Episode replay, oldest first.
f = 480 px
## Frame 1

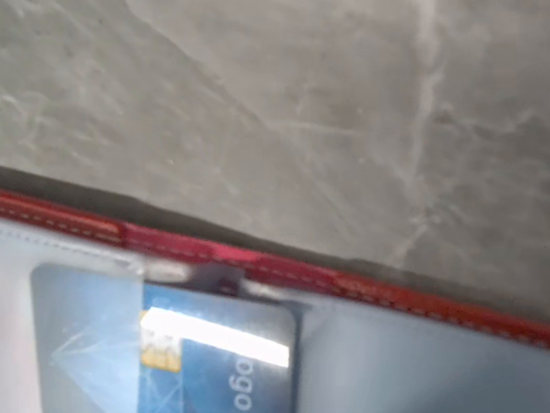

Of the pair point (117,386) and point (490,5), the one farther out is point (117,386).
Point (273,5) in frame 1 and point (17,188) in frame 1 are 6.7 cm apart.
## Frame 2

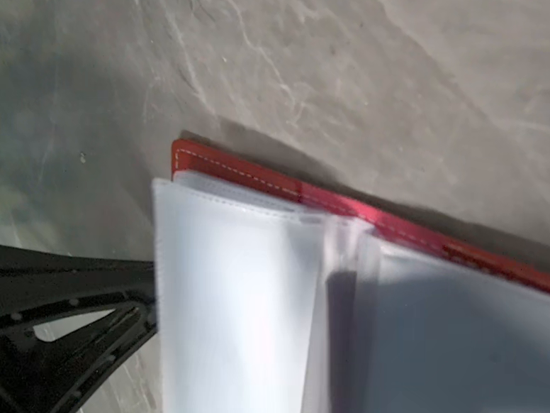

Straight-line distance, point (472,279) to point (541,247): 1.4 cm.
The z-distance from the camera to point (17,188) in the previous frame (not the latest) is 11.1 cm.
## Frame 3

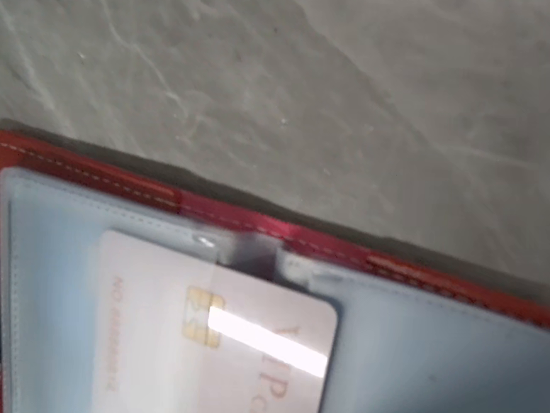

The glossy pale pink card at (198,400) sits 10.8 cm from the camera.
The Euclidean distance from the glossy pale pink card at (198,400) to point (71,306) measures 3.8 cm.
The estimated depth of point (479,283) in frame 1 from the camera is 8.1 cm.
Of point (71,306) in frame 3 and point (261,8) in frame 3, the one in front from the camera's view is point (261,8) in frame 3.
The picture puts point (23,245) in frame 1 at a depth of 10.4 cm.
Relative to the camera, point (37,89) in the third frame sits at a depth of 12.4 cm.
